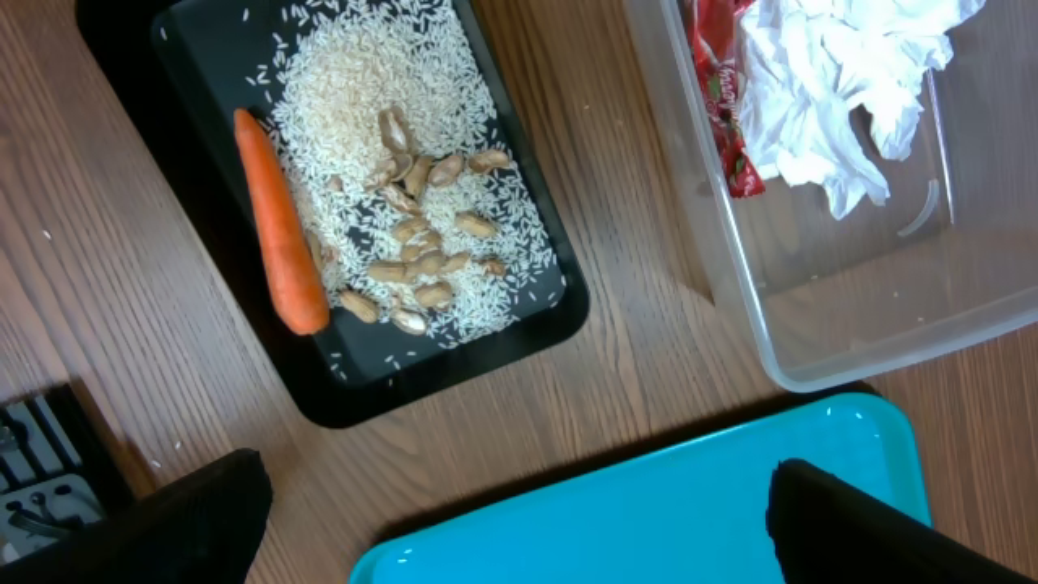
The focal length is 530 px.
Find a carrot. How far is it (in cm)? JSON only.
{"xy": [294, 278], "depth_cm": 30.8}
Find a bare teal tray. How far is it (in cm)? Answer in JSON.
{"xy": [654, 519], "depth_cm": 38.4}
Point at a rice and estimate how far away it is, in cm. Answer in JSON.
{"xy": [383, 55], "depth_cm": 29.7}
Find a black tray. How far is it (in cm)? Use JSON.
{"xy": [127, 26], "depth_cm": 28.6}
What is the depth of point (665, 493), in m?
0.379
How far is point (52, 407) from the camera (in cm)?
33.5
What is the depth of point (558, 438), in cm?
36.8
